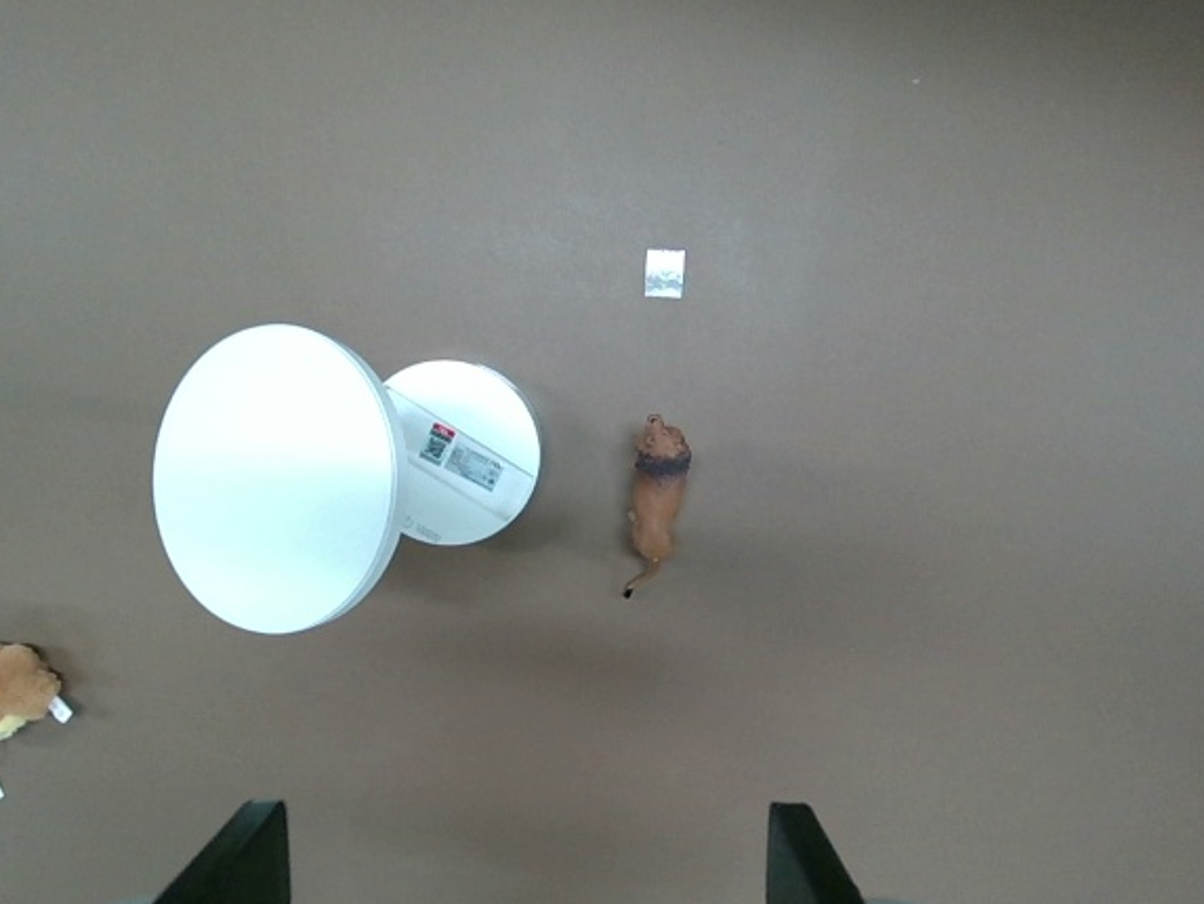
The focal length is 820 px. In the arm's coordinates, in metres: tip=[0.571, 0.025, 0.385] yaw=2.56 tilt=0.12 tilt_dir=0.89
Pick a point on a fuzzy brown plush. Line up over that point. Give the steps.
Fuzzy brown plush: at (662, 446)
Spot straight below the gripper: (573, 487)
Offset right in the picture ≈ 0.055 m
Offset up in the picture ≈ 0.035 m
Picture right, in the arm's axes = (cos(yaw), sin(yaw)) = (cos(2.56), sin(2.56)) = (-0.836, 0.549)
Picture up, in the arm's axes = (-sin(yaw), cos(yaw)) = (-0.549, -0.836)
Move = offset right × picture right + offset up × picture up = 0.055 × (-0.836, 0.549) + 0.035 × (-0.549, -0.836) = (-0.065, 0.001) m
Goal = tip + move = (0.571, 0.025) + (-0.065, 0.001) = (0.506, 0.026) m
Distance to move = √((-0.065)² + 0.001²) = 0.065 m
Lined up already (within 0.02 m)? 0.065 ≥ 0.02, so no
